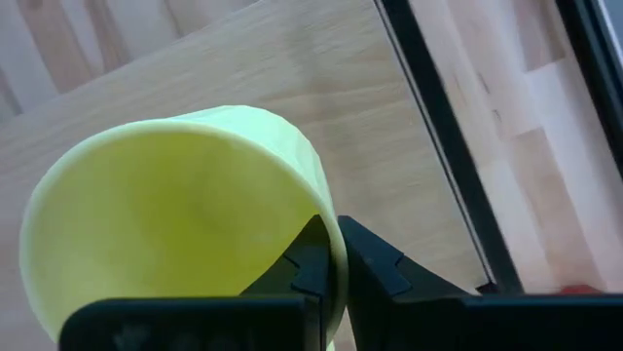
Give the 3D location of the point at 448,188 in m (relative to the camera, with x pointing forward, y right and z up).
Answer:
(0.166, 0.072, -0.007)

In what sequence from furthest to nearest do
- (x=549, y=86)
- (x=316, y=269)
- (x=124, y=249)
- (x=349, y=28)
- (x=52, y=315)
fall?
(x=549, y=86)
(x=349, y=28)
(x=124, y=249)
(x=52, y=315)
(x=316, y=269)

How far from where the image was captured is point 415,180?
166mm

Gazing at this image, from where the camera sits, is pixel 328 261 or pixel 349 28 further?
pixel 349 28

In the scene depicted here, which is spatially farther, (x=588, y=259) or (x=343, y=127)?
(x=588, y=259)

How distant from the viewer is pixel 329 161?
165mm

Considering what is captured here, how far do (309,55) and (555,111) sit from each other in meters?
0.29

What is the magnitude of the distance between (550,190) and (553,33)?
155mm

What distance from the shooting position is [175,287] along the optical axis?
123 millimetres

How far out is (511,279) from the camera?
0.15 m

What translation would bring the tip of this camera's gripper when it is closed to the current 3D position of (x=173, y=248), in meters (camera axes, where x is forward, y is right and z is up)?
(0.017, -0.066, -0.010)

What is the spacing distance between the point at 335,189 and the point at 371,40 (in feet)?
0.26

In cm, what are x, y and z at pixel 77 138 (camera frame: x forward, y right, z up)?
(16.6, -12.4, 2.0)

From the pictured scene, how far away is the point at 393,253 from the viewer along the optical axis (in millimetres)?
76

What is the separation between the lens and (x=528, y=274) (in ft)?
1.08

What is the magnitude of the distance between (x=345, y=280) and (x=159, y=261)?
0.08 m

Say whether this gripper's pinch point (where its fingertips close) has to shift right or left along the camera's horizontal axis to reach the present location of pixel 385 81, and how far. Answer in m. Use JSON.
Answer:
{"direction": "right", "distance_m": 0.027}

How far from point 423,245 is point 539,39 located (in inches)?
10.73

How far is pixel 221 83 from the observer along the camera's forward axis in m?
0.16

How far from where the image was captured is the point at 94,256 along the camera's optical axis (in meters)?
0.11

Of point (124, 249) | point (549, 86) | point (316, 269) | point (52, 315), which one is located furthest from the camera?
point (549, 86)

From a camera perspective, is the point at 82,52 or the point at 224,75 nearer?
the point at 224,75

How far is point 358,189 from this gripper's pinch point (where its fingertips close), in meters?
0.06

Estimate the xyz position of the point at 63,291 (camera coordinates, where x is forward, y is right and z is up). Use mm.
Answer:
(98, -77, -36)

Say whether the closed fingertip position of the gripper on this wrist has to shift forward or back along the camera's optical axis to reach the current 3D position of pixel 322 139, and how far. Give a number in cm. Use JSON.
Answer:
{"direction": "forward", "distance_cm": 5.4}

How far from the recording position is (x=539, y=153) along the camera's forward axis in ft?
1.04

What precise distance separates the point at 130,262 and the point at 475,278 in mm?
168
